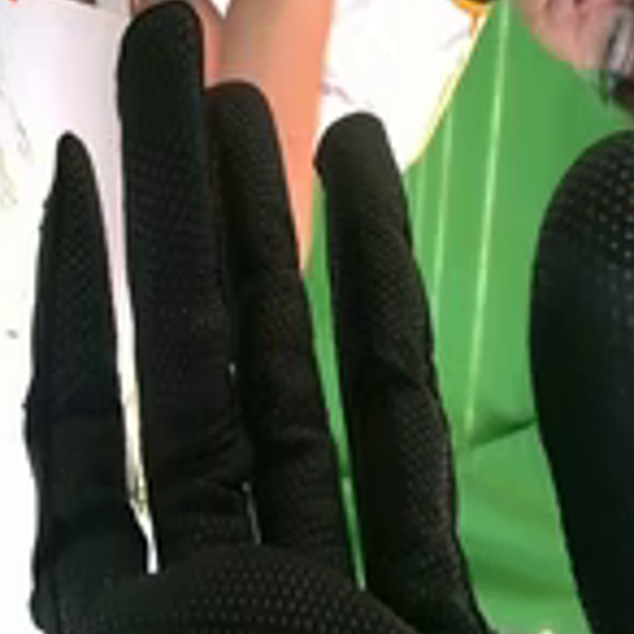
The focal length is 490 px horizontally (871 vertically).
[request] What's the depth of the surface at (536, 514) in this frame?
[reply] 128.7 cm
[request] From where the camera sits, does the surface at (497, 97) lie nearer than the surface at (6, 67)?
[reply] nope
[request] Looking at this photo, is the surface at (549, 180) or the surface at (97, 32) farther from where the picture was taken?
[reply] the surface at (549, 180)
[request] Tell me how far into the scene the surface at (523, 71) sits, measured from the camera.
[reply] 113.7 cm
[request] For this image, determine the depth of the surface at (458, 197).
[reply] 117.1 cm
[request] Distance from the surface at (458, 197) to the surface at (497, 97)?
[reply] 14.6 cm
[request] Any idea how far the surface at (6, 67) is from the surface at (536, 514)?
[reply] 133.2 cm
